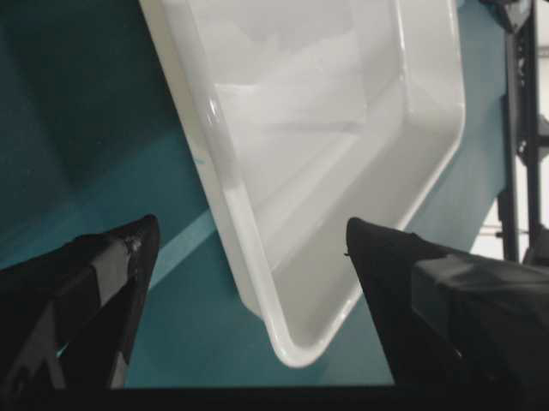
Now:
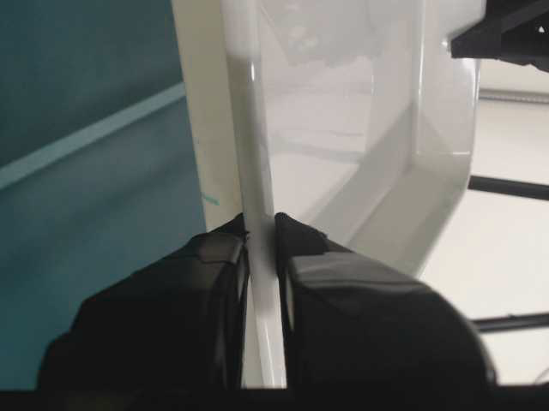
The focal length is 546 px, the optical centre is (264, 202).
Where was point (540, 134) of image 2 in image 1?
out of view
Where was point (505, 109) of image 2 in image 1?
out of view
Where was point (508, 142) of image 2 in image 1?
out of view
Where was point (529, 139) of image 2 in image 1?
out of view
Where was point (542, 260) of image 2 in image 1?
out of view
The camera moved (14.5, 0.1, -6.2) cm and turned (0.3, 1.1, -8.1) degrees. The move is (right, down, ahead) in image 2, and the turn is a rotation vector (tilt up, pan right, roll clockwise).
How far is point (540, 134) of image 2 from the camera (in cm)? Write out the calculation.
Same point in image 1: out of view, so can't triangulate
Depth ~ 118.5 cm
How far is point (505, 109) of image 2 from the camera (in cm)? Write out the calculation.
Same point in image 1: out of view, so can't triangulate
Depth ~ 120.5 cm
